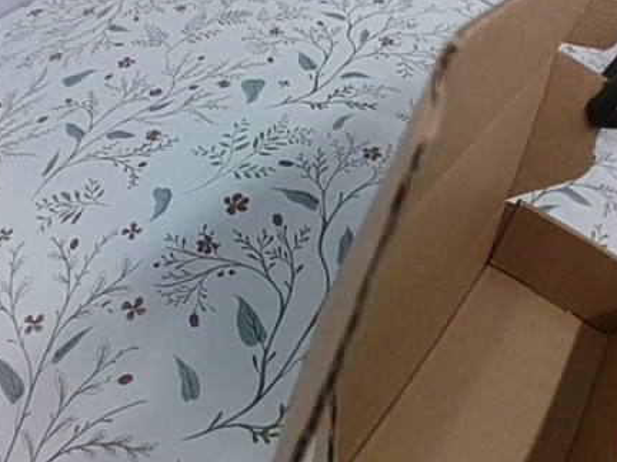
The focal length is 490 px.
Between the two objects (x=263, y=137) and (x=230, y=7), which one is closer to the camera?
(x=263, y=137)

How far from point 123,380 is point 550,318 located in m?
0.238

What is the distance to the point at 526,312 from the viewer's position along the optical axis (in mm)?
254

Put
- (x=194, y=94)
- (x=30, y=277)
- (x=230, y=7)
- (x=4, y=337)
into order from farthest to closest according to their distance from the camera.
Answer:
(x=230, y=7)
(x=194, y=94)
(x=30, y=277)
(x=4, y=337)

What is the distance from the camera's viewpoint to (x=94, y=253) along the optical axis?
27.9 centimetres

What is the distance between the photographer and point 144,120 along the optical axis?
1.157 feet

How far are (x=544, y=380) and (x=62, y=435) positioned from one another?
25.3cm

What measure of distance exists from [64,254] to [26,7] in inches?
15.30

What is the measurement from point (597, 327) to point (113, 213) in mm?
308

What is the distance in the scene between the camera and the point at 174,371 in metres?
0.239

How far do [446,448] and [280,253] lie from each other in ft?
0.476

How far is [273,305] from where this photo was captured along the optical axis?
26.6 centimetres

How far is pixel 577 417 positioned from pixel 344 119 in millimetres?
262

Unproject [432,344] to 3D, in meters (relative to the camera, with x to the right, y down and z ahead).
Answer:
(0.060, 0.055, 0.228)

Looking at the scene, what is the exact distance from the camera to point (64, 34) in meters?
0.431

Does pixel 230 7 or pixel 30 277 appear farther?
pixel 230 7

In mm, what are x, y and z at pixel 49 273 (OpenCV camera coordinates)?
(-158, 24, 268)

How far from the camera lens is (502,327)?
0.247 meters

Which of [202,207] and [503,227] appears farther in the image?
[202,207]

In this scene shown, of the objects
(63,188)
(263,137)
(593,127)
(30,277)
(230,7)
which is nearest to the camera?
(593,127)

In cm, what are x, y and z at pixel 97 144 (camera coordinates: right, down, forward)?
(-15.6, -6.5, 33.6)

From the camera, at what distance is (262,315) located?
262 mm

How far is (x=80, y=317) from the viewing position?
0.253m
